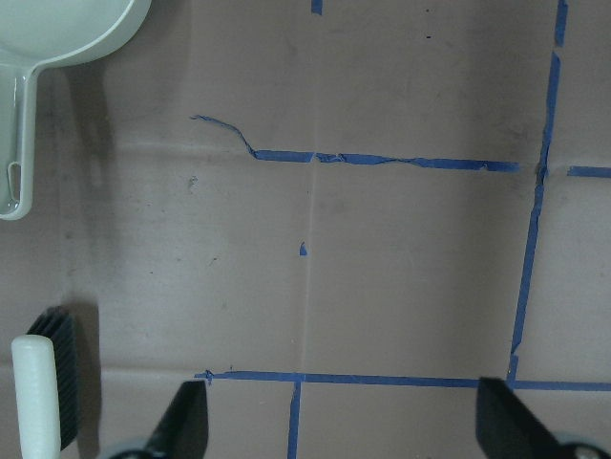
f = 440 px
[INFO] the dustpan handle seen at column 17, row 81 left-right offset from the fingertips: 25.1 cm to the left
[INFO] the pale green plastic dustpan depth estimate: 41.9 cm
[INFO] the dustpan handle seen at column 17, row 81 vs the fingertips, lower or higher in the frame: higher
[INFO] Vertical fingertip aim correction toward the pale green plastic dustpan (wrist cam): up
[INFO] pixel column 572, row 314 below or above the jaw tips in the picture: above
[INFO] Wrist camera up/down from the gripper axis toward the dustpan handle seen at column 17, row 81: up
